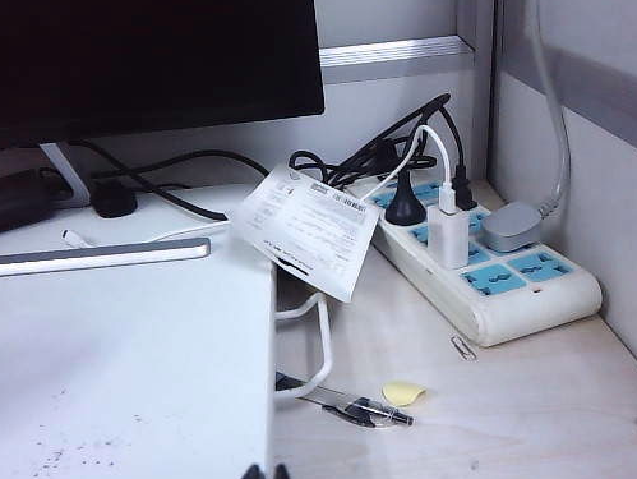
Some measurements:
> Between the spot at pixel (359,216) and the spot at pixel (147,171), which is nearer the lens?
The spot at pixel (359,216)
> Between the spot at pixel (530,290) and the spot at pixel (336,139), which is nearer the lens?
The spot at pixel (530,290)
> Between the spot at pixel (130,402) and the spot at pixel (78,147), which is nearer the lens?
The spot at pixel (130,402)
> Work out how far the spot at pixel (344,367) is from the camera's viewpoint. No need to be exact.
Around 39 centimetres
> Let me check the distance from the spot at pixel (78,147) to the spot at pixel (147,171). No need to be exact.
Around 9 centimetres
